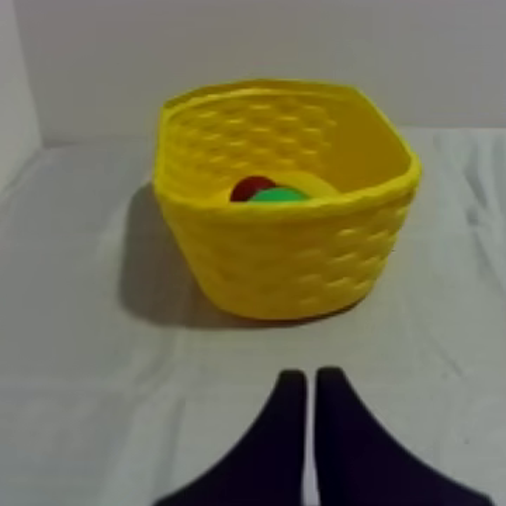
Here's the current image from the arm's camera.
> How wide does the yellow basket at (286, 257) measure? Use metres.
0.171 metres
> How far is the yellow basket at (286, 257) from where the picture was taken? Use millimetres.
356 millimetres
